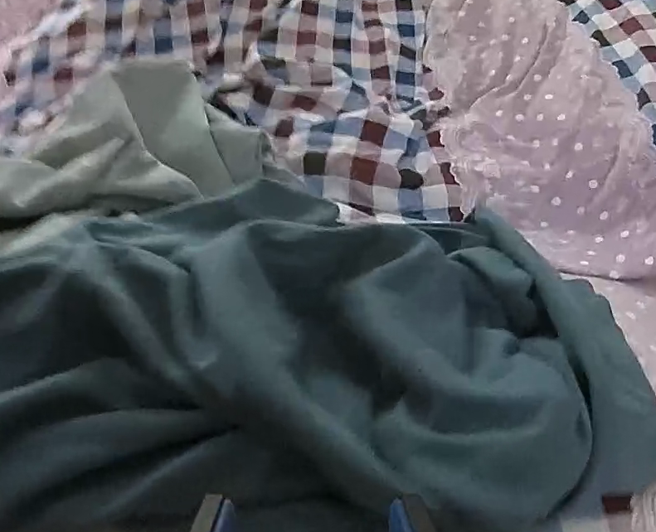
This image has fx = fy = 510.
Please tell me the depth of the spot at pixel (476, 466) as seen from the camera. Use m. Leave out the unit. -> 0.137
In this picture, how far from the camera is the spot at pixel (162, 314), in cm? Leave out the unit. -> 17.4
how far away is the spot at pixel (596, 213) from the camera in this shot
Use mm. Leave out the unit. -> 451
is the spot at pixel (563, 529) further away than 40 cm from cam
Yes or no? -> no
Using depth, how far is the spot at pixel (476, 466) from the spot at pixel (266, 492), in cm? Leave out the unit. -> 7.2
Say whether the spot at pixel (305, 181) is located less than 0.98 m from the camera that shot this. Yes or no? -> yes
